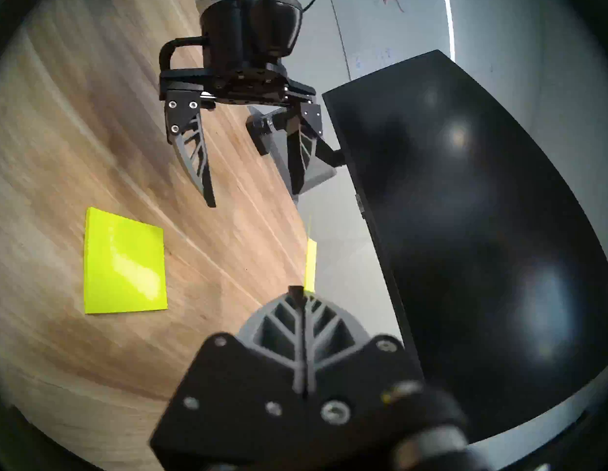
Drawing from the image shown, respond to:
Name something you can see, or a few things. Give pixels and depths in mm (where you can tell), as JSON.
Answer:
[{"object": "sticky note", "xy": [311, 264]}, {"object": "wide curved black monitor", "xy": [466, 212], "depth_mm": 365}]

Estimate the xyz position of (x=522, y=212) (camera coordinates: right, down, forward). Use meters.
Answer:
(0.347, -0.035, 0.325)

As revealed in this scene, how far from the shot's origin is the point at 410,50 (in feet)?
4.91

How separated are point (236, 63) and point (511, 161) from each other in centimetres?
46.4

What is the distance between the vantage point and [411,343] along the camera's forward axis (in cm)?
31.9

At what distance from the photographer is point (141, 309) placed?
0.582 ft

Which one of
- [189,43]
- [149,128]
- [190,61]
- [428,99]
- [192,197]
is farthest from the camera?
[428,99]

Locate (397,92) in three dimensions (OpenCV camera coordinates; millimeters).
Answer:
(230, -351, 541)

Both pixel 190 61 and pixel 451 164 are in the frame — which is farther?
pixel 451 164

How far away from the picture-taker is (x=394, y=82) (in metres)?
0.56

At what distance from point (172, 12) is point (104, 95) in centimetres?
29.0

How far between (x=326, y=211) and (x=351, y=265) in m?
0.77

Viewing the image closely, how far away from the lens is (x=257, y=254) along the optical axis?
443mm

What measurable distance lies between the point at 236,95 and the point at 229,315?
0.26m

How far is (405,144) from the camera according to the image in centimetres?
46.8

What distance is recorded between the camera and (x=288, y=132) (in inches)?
9.67

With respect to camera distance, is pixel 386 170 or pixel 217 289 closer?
pixel 217 289

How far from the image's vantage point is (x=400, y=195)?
42.5 centimetres
